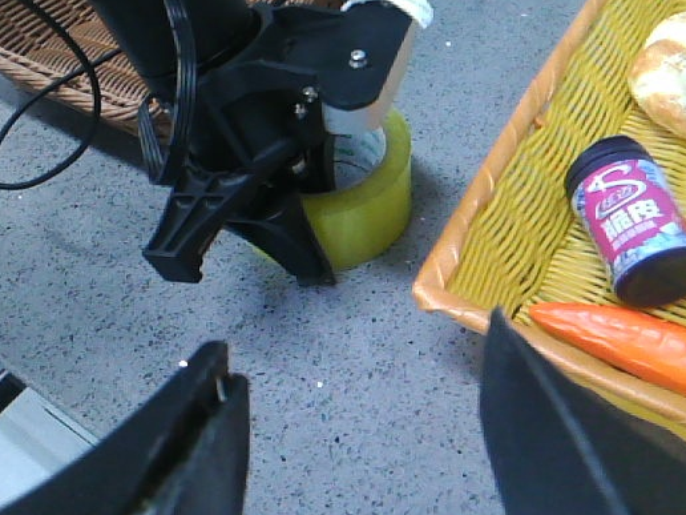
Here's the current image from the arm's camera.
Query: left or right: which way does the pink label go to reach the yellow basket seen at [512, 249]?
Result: Left
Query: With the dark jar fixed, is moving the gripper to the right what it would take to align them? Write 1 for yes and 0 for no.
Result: 1
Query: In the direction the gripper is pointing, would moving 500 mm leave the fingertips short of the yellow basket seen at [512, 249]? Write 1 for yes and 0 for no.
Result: 0
